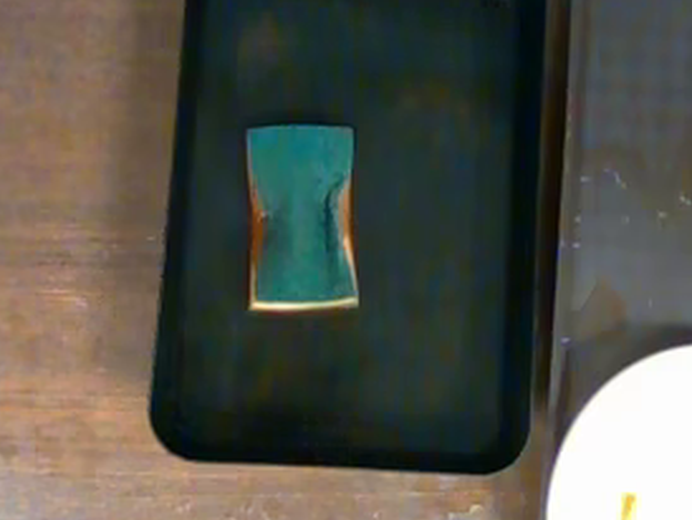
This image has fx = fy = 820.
Input: If the green sponge @ (299, 155) were laid flat and centered on top of the black tray @ (367, 34), would it overhang the edges?
Output: No.
Input: When grasped by the same hand, would the green sponge @ (299, 155) stick out less far from the fingers than the black tray @ (367, 34)?
Output: Yes.
